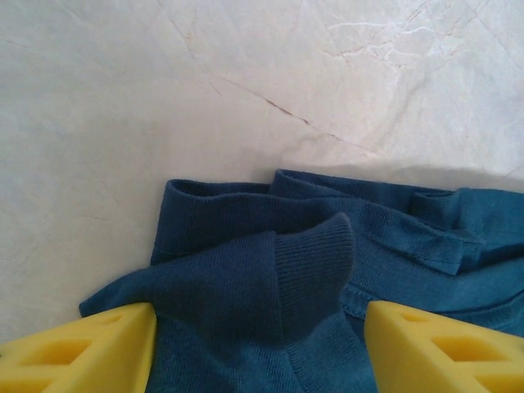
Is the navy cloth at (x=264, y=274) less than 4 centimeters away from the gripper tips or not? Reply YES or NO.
YES
